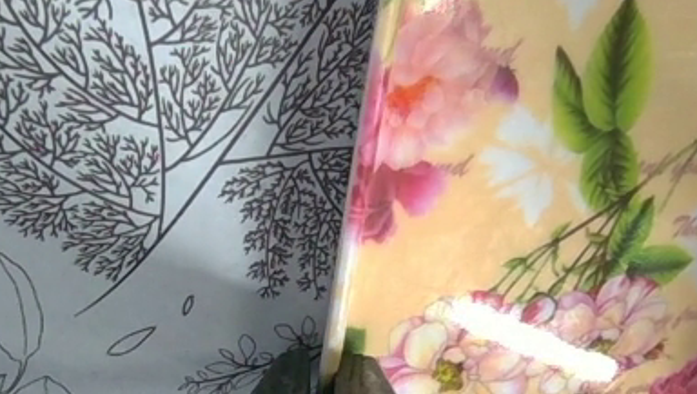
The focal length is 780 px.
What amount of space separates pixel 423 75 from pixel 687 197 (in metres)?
0.073

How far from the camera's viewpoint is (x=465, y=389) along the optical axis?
6.48 inches

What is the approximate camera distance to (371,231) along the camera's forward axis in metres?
0.137

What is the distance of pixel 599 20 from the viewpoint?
138 millimetres

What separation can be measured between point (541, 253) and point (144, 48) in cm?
8.7

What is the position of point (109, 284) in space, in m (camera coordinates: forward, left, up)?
(0.124, 0.038, -0.014)

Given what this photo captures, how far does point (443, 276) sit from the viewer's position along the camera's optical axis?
0.487 feet

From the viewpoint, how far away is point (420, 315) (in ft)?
0.493

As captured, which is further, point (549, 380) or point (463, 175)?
point (549, 380)

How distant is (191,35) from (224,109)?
12 mm

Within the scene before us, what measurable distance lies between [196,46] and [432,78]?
0.039 metres

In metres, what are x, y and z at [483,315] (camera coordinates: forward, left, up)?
(0.157, -0.027, -0.024)

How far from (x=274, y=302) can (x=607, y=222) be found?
70mm

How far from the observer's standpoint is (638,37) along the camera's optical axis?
143 millimetres

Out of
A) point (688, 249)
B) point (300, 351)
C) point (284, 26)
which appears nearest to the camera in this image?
point (284, 26)

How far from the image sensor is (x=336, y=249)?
0.457 ft

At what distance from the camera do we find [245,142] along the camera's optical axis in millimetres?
124

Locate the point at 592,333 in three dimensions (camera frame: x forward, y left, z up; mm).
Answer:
(173, -55, -31)

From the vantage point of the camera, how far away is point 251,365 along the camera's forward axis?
14.3 centimetres

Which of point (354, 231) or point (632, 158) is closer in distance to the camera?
point (354, 231)

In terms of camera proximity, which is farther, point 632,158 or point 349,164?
point 632,158

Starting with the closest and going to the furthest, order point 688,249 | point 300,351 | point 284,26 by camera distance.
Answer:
point 284,26, point 300,351, point 688,249
